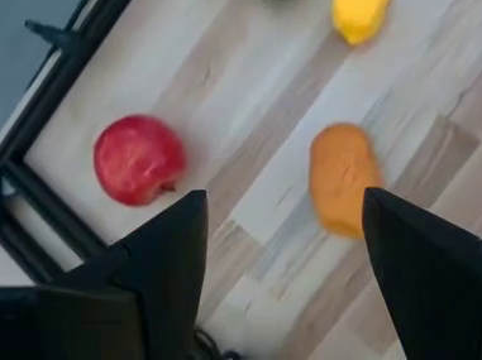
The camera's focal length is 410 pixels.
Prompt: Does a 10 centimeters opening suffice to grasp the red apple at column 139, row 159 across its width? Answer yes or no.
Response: Yes

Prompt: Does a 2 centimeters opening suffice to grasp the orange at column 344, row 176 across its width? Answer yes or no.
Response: No

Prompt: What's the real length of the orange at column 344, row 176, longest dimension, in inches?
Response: About 3.4 inches

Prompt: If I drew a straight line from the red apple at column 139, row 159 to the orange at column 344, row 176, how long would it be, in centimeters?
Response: About 16.7 centimeters

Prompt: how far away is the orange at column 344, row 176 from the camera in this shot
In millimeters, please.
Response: About 311 millimeters

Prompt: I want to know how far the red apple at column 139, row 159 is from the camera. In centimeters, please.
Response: About 34.3 centimeters

